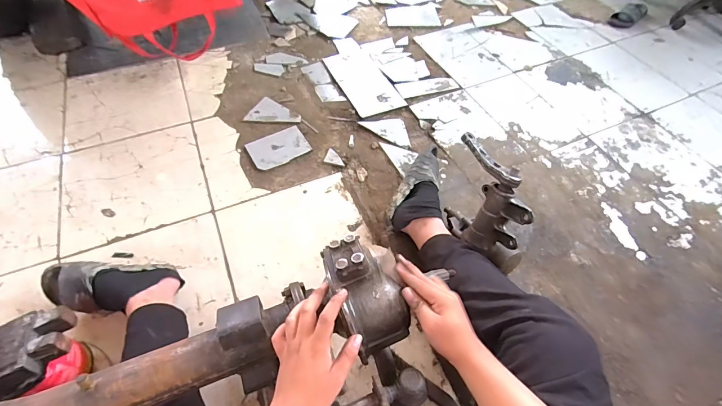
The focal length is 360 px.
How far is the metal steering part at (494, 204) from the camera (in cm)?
87.3
